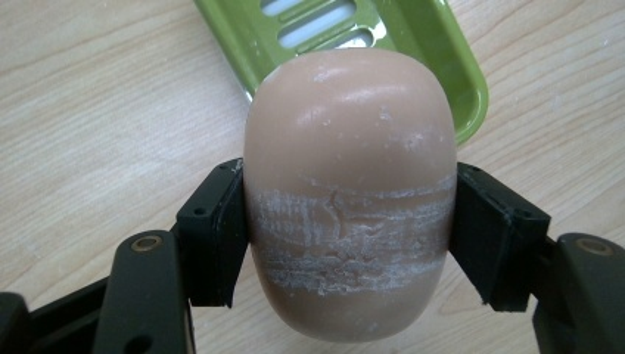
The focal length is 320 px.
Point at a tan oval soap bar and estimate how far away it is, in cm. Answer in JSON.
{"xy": [350, 151], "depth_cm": 6.5}
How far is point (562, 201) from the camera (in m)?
0.179
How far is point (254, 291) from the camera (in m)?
0.170
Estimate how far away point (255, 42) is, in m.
0.148
